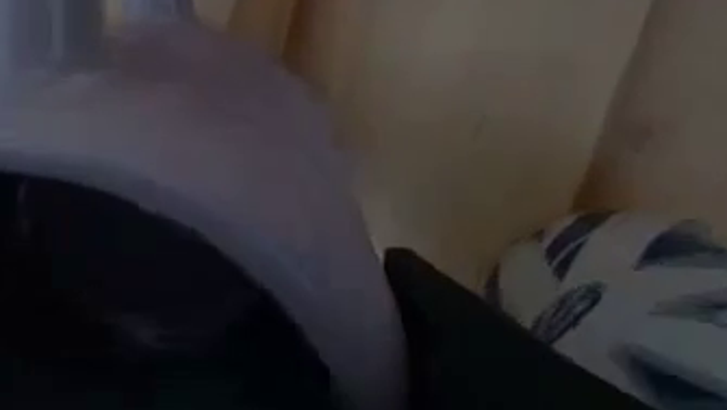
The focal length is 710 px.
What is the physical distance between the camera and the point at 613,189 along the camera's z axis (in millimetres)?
179

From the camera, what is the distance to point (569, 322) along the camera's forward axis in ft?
0.579

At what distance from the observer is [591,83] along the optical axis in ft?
0.561

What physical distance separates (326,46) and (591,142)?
0.224 ft

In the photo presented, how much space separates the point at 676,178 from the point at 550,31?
0.161 ft

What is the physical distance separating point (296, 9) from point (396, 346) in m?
0.102

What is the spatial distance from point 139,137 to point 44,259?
0.227 ft

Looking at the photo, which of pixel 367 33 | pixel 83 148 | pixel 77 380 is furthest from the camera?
pixel 367 33

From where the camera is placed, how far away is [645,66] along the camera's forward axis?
17.1cm

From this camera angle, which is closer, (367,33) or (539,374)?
(539,374)

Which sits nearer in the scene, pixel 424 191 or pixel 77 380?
pixel 77 380

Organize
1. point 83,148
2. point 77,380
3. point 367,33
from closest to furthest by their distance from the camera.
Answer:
point 83,148
point 77,380
point 367,33

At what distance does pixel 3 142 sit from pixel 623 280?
5.98 inches

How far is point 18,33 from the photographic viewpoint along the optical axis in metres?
0.070

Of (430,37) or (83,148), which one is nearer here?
(83,148)

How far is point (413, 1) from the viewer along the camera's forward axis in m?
0.162

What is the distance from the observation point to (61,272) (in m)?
0.128

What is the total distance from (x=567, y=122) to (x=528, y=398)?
0.119 meters

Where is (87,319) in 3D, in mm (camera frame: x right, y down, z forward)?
(-52, 21, 128)

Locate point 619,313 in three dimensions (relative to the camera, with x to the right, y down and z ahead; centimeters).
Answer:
(6.2, 2.6, 18.0)

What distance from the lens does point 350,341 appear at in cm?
7.6

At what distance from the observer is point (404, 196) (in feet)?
0.575

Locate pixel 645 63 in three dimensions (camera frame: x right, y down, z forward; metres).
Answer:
(0.066, -0.034, 0.171)
